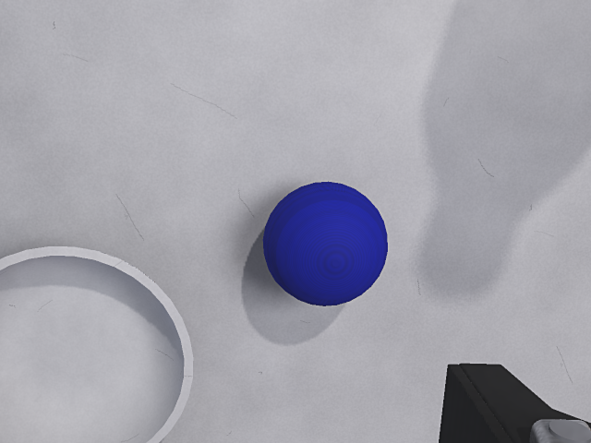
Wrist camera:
As far as I can tell, the bowl at (64, 352) is 21.9 cm from the camera.
In this image, the point at (449, 360) is behind the ball at (325, 244) by roughly 5.8 cm.
The point at (405, 358) has a depth from the camera of 23.9 cm.
